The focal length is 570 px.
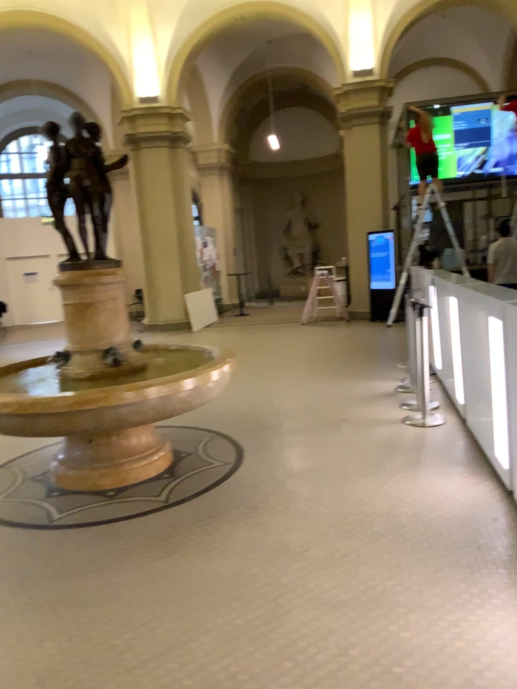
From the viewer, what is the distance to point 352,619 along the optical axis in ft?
7.68

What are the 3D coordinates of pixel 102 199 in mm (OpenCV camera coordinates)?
(-1130, -1031, 4098)

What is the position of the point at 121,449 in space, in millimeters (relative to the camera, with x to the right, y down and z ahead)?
(-1005, 778, 4141)

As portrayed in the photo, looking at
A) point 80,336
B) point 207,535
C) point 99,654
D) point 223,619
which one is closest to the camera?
point 99,654

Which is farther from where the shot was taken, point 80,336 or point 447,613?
point 80,336

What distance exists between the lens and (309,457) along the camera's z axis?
418 centimetres

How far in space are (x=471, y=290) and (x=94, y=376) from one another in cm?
270

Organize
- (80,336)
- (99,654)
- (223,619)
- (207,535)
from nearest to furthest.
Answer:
1. (99,654)
2. (223,619)
3. (207,535)
4. (80,336)

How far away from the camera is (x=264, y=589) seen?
259 centimetres

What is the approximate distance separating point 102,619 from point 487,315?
2.65m

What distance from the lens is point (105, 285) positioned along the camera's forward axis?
4.00 meters

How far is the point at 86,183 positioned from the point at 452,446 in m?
3.24

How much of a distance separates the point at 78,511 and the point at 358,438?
84.9 inches

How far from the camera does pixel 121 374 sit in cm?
414

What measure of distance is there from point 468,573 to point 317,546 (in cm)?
74

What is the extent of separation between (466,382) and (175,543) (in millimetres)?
2295

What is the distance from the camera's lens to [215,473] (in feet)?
13.1

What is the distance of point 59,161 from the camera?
4.00m

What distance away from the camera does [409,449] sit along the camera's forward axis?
165 inches

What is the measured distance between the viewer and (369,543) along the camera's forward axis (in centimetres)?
292

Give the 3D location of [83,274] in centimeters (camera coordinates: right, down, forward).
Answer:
(-122, -47, 396)

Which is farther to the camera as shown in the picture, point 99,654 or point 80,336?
point 80,336
